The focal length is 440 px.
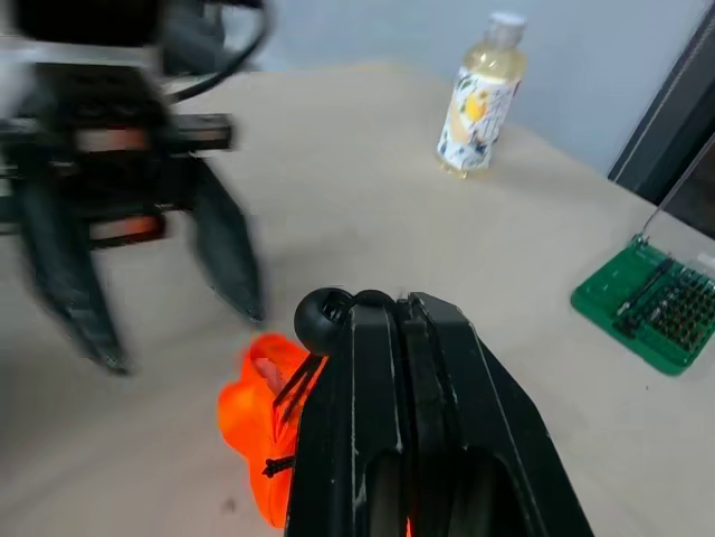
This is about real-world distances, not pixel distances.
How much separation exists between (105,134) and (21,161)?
2.7cm

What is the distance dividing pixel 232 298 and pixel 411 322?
106 mm

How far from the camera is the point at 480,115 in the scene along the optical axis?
1.579 feet

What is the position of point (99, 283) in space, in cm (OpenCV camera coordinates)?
(-7.7, 0.5, 13.3)

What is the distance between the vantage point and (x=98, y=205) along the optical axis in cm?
16.1

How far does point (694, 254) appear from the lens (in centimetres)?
41.7

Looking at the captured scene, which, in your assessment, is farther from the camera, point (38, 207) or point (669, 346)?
point (669, 346)

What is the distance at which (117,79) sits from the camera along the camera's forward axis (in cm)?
15.1

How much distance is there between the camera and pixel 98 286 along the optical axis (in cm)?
13.2

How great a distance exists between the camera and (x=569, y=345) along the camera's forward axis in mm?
365

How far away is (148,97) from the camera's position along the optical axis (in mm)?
152

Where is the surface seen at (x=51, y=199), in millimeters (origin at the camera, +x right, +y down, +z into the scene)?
(-98, -22, 141)

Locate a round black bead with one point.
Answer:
(323, 319)

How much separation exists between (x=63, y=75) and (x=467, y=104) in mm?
422

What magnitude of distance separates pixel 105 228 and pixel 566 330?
354 millimetres

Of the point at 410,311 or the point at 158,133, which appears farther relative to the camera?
the point at 158,133

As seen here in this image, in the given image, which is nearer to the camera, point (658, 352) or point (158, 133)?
point (158, 133)

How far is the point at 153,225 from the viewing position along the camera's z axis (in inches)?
7.05
